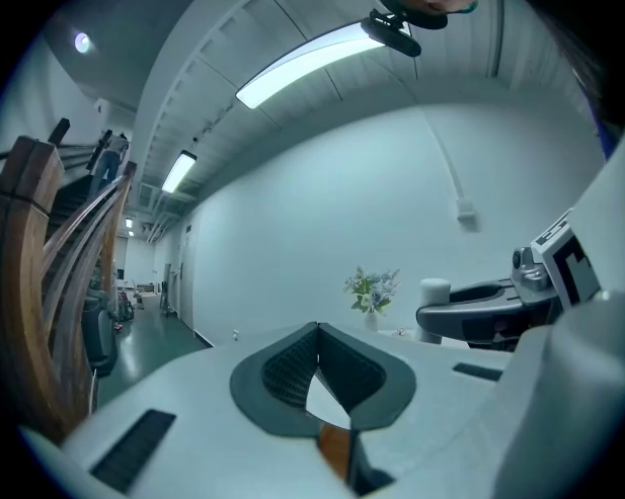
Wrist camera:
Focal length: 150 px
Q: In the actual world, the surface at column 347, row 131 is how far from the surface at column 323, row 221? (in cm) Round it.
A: The estimated distance from the surface at column 323, row 221 to the surface at column 347, row 131 is 75 cm.
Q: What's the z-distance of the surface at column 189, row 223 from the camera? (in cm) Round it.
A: Measured from the camera, the surface at column 189, row 223 is 229 cm away.
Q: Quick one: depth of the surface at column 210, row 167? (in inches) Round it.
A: The camera sees the surface at column 210, row 167 at a depth of 73 in.
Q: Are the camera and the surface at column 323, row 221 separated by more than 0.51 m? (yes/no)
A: yes
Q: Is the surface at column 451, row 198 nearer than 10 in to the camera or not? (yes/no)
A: no
